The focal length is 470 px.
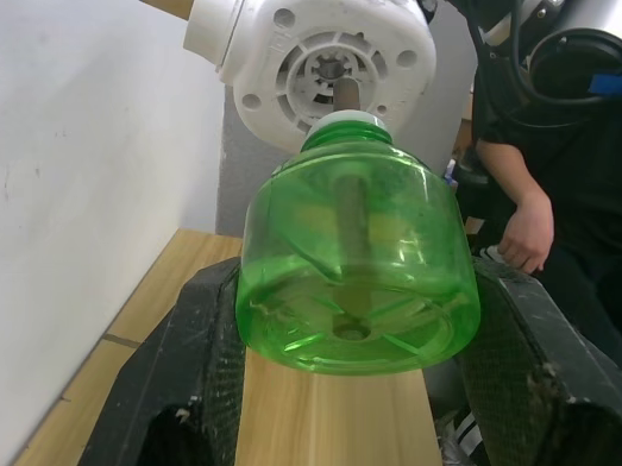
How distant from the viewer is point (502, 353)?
0.237ft

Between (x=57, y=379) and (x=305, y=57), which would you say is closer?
(x=305, y=57)

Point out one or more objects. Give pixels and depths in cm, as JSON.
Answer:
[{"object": "person", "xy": [523, 218], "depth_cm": 86.4}]

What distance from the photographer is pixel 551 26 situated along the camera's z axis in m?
0.27

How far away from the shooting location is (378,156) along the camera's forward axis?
83 mm

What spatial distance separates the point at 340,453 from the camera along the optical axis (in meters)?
0.35

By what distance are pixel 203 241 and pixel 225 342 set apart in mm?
527

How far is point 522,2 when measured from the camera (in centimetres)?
25.8

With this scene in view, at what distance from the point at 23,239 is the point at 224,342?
11.35 inches

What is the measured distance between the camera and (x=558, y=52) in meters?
0.27

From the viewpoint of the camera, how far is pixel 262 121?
140 millimetres

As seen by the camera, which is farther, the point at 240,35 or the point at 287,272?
the point at 240,35

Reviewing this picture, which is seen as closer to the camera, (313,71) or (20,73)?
(313,71)

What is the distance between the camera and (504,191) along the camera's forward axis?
90.3cm

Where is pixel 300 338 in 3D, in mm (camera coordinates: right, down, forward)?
(-2, 19, 85)

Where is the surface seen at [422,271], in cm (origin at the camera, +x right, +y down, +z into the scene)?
(1.7, 0.6, 7.2)

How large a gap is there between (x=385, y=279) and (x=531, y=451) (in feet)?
0.10

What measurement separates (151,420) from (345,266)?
3.3 centimetres
